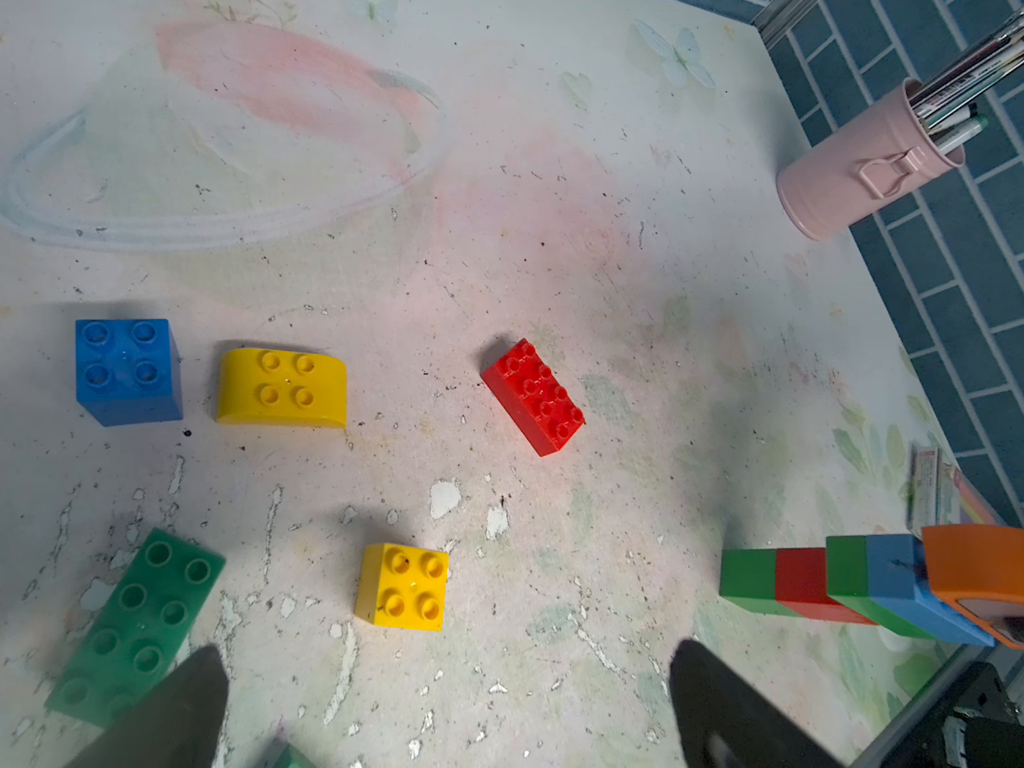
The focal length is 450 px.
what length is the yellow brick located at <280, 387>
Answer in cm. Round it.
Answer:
~6 centimetres
